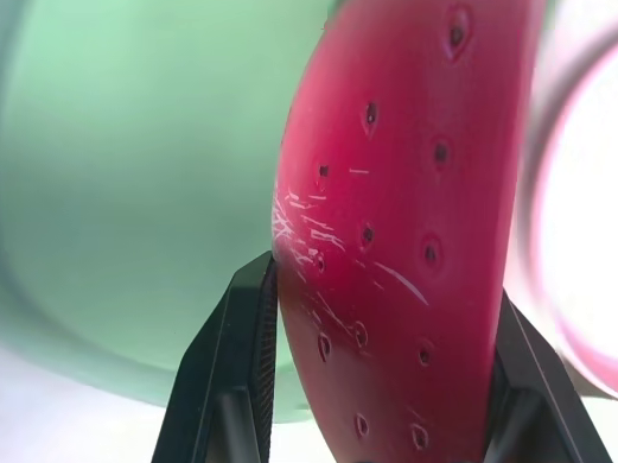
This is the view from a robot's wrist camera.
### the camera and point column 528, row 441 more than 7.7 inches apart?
Nope

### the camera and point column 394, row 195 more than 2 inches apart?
Yep

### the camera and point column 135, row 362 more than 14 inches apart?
Nope

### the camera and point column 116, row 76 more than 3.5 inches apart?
Yep

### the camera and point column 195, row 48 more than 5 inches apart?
Yep

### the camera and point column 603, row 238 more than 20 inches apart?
Nope

